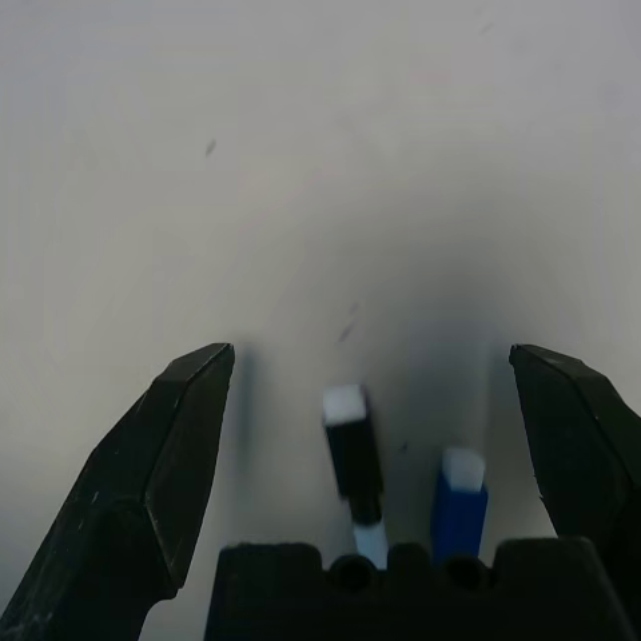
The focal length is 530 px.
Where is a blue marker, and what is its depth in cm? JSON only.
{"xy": [460, 502], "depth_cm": 14.3}
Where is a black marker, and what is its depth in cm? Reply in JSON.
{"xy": [357, 468], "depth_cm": 14.9}
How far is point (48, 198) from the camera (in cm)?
13.2
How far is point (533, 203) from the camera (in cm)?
13.5
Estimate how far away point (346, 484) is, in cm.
15.0
